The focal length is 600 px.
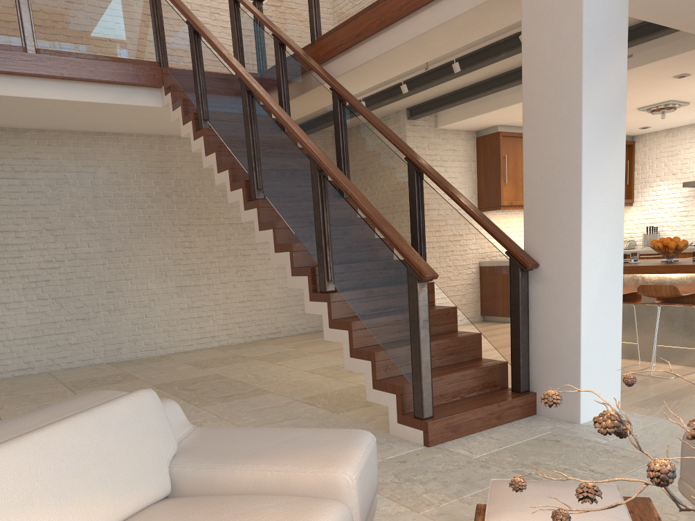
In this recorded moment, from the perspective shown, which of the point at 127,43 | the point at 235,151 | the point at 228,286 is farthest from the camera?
the point at 228,286

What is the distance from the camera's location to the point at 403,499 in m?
2.78

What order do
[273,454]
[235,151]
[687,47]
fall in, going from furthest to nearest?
[687,47]
[235,151]
[273,454]

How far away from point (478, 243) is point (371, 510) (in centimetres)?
262

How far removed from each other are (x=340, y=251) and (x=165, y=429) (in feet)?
7.61

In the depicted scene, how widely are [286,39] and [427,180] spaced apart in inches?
122

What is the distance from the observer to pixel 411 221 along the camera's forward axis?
4964 mm

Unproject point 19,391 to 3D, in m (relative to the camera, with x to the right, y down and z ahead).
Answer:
(-3.45, 1.36, 6.21)

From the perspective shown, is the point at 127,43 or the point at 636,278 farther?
the point at 127,43

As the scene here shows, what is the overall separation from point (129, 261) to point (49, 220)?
1021mm

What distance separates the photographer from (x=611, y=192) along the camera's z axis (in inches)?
156

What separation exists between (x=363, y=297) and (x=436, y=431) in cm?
104

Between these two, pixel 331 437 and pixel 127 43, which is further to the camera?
pixel 127 43

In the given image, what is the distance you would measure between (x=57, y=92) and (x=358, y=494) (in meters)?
5.75

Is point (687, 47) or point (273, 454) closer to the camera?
point (273, 454)

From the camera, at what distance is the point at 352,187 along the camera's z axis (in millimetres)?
4153

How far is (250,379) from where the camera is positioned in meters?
6.02

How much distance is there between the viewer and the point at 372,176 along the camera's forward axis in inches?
214

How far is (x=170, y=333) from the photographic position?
8.20 meters

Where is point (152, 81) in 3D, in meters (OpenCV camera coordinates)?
(-2.03, -1.83, 6.73)

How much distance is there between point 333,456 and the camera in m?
2.04

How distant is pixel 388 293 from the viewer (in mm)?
3862

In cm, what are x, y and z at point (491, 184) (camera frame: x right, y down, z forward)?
(209, -108, 912)
